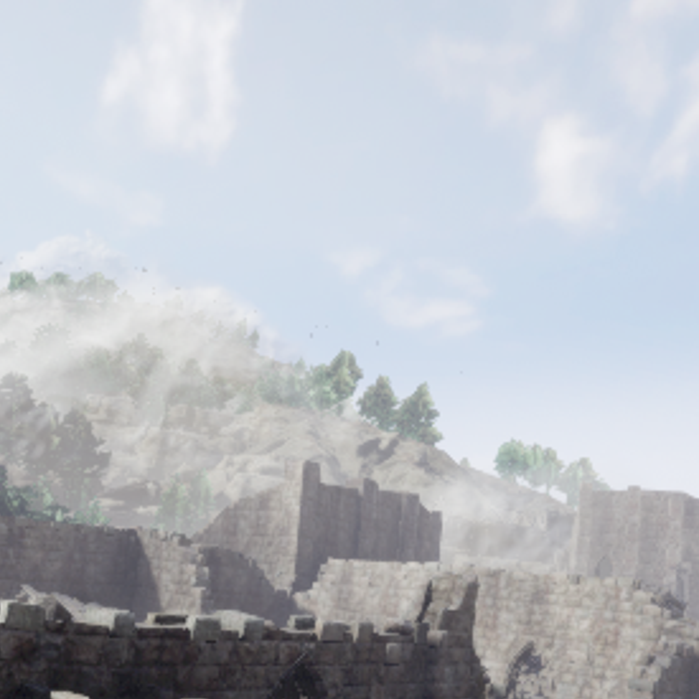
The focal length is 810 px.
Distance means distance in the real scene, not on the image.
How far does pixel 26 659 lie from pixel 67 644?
0.60m

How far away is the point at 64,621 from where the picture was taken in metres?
10.4

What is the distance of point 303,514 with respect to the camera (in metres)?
41.2

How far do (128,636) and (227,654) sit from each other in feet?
6.52

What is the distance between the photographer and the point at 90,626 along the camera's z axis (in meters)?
10.4

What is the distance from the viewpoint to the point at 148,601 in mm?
31893

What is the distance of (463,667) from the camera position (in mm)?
16616

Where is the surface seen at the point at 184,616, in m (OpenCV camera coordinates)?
(-2.62, 4.28, 12.16)

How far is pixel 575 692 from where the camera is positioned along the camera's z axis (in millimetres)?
29062

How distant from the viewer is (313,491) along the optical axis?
42026mm

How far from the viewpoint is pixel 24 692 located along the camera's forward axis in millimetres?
9469

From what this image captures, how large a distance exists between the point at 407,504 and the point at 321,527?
7440 mm

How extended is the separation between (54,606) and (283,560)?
31.4m

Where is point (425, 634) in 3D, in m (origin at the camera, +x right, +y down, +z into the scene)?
(1.59, 5.96, 16.12)

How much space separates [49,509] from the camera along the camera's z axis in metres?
46.2

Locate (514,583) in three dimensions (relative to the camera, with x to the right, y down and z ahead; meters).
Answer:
(6.66, 9.65, 32.15)
